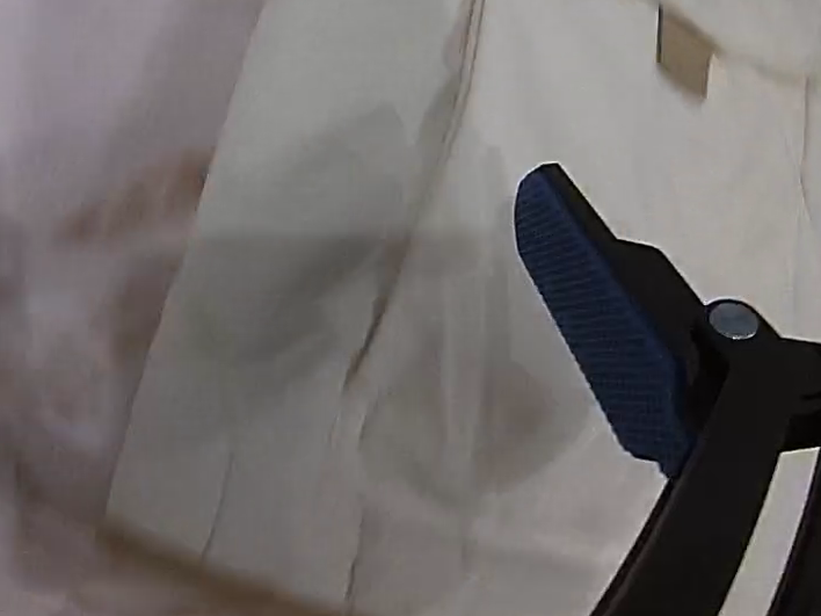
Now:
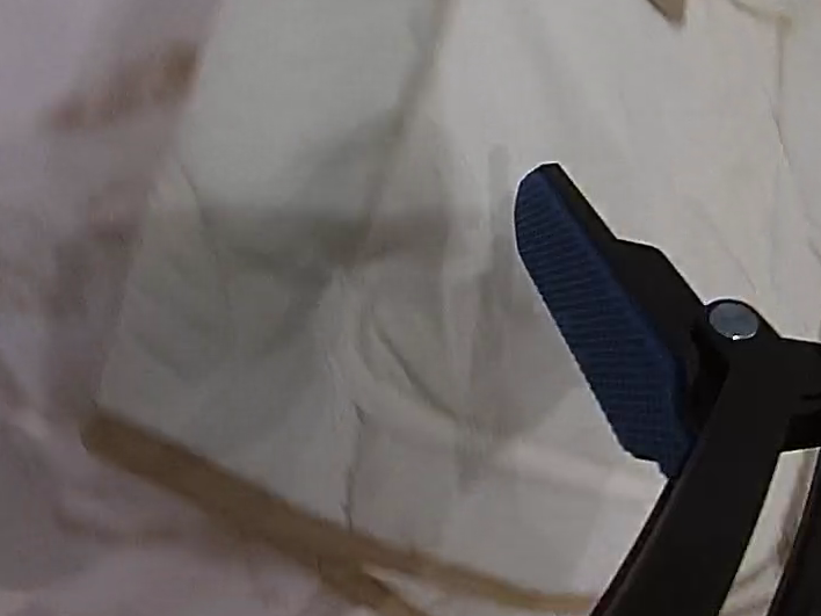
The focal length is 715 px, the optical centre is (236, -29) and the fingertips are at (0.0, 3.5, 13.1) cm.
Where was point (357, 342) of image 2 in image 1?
[363, 435]
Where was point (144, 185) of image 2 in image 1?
[156, 290]
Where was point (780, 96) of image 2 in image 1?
[805, 158]
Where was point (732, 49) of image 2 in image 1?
[755, 117]
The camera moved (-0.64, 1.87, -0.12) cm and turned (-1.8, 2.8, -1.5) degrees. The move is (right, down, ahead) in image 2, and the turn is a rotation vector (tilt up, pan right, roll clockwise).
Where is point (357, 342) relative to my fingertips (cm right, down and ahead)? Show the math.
Match in image 1: (363, 435)
Lens distortion: too large to triangulate
Depth ~ 11.9 cm
Right of the camera ~ 2.3 cm
Down from the camera ~ 6.9 cm
From the fingertips = (right, down, depth) - fingertips = (2.3, 6.9, 11.9) - (0.0, 3.5, 13.1) = (2.3, 3.4, -1.2) cm
Between the fingers? no
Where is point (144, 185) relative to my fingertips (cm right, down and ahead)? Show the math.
Match in image 1: (156, 290)
Lens distortion: too large to triangulate
Depth ~ 13.9 cm
Right of the camera ~ -1.9 cm
Down from the camera ~ 4.3 cm
From the fingertips = (right, down, depth) - fingertips = (-1.9, 4.3, 13.9) - (0.0, 3.5, 13.1) = (-1.9, 0.8, 0.8) cm
Between the fingers? maybe
